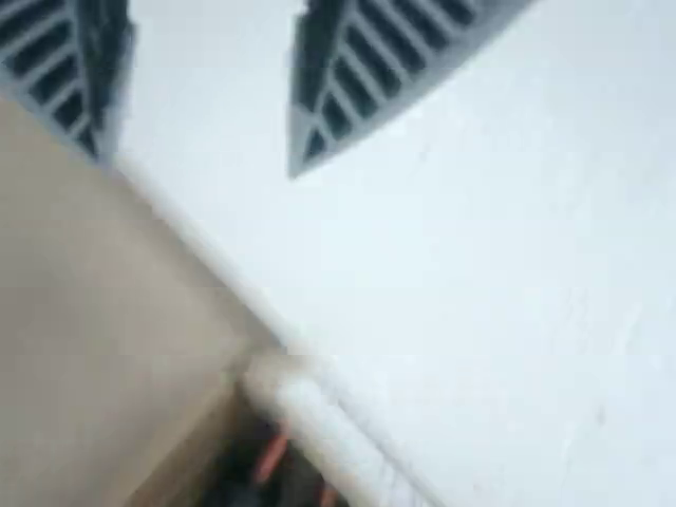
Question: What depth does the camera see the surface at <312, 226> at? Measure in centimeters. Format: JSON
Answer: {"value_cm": 27.3}

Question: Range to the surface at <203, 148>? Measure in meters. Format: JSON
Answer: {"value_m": 0.269}

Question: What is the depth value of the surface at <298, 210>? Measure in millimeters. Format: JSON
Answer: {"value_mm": 273}

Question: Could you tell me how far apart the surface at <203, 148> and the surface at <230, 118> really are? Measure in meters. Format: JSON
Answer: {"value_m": 0.024}

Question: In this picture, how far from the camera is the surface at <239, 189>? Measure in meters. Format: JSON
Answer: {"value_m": 0.269}

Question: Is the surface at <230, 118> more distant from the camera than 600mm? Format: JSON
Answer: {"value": false}

